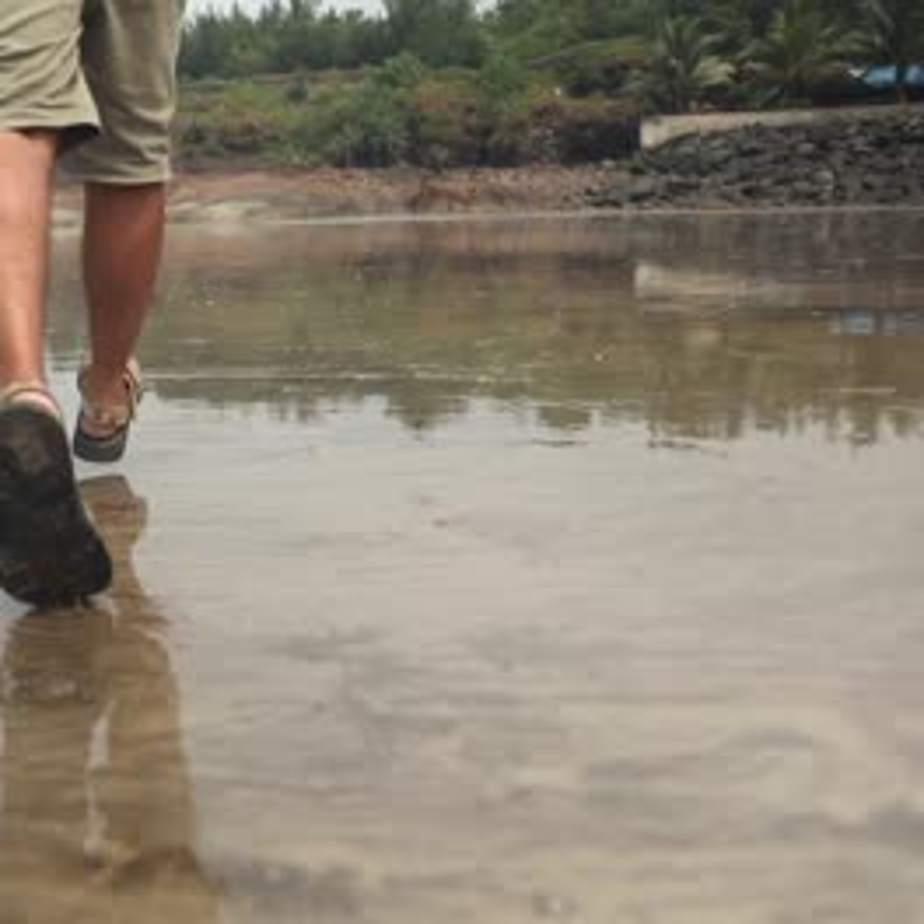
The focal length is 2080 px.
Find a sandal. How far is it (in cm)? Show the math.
Pixel: (36, 502)
Opposite edges: (8, 390), (61, 600)
Apparent size = sqrt((61 - 8)^2 + (600 - 390)^2) = 217 px
Physical size ≈ 27.0 cm
Depth = focal length * physical size / apparent size = 2080 * 27.0 / 217 = 258.8 cm
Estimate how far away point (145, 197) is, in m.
3.32
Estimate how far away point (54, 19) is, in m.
2.82
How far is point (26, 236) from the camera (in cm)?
272.5
